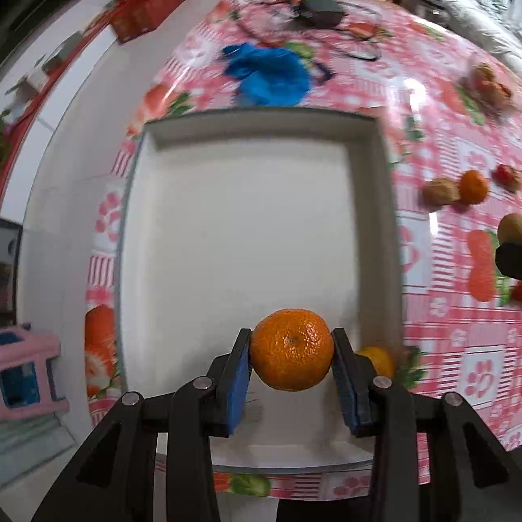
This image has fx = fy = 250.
Q1. How wide is the mandarin, for grasping purposes?
A1. Roughly 3.7 cm.

Q2. what depth is the mandarin at
A2. Roughly 9.6 cm.

Q3. Give me the range from the camera to the white tray.
A3. Roughly 18.9 cm.

